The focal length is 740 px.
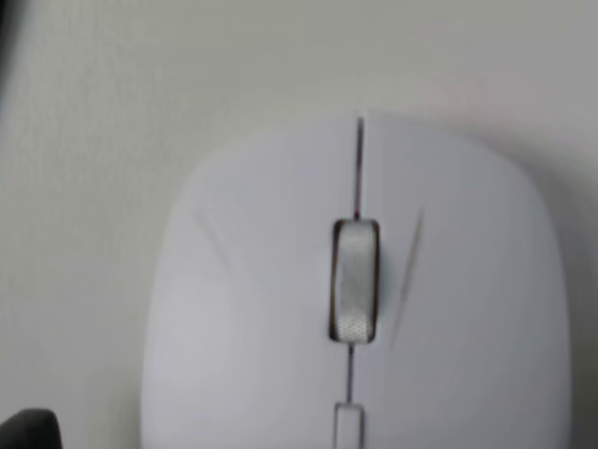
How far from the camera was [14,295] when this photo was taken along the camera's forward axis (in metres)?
0.157

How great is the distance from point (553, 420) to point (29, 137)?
0.112 meters

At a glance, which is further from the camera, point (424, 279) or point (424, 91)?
point (424, 91)

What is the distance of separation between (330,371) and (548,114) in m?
0.071

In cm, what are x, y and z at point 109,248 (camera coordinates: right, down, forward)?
(-3.8, 0.5, 15.3)

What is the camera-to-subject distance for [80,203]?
0.153 metres

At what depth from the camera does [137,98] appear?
0.150 metres

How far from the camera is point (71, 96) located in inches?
5.97

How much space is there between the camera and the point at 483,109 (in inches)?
5.60

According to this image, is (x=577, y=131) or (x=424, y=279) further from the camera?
(x=577, y=131)

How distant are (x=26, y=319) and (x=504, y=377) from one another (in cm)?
10.1

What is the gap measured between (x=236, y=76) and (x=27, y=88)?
42 mm

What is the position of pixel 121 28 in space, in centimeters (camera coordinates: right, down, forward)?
(-3.4, -3.8, 14.8)

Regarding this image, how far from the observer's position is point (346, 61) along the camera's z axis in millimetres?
145

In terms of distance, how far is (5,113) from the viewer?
15.3 cm

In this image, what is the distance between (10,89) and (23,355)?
0.054 metres

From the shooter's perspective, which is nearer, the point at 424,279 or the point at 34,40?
the point at 424,279

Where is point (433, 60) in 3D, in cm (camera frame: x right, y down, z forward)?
(2.6, -3.1, 14.3)

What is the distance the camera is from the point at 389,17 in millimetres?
143

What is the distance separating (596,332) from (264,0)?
91 mm

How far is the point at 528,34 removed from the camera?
140 mm
